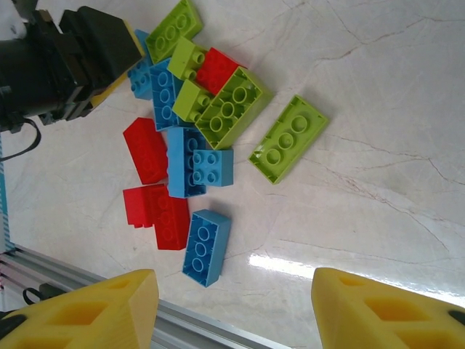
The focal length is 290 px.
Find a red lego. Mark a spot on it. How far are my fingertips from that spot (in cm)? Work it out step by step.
Where the fingertips would meet: at (233, 283), depth ≈ 9.3 cm
Red lego: at (146, 143), depth ≈ 29.4 cm
Ahead = object depth − fingertip depth = 29.4 − 9.3 = 20.1 cm
Right of the fingertips ≈ -8.7 cm
Down from the fingertips ≈ -6.8 cm
Total distance = √(ahead² + right² + down²) = √(20.1² + (-8.7)² + (-6.8)²) = 22.9 cm
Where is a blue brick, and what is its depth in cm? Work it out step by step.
Location: (208, 232)
Edges: (198, 282), (213, 211)
Apparent span = √((213 − 198)² + (282 − 211)²) = 73 px
True span ≈ 6.8 cm
Distance = focal length × true span ÷ apparent span = 290 × 6.8 ÷ 73 = 27.0 cm
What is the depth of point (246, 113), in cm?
22.1
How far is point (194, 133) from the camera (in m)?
0.27
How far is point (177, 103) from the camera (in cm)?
25.0
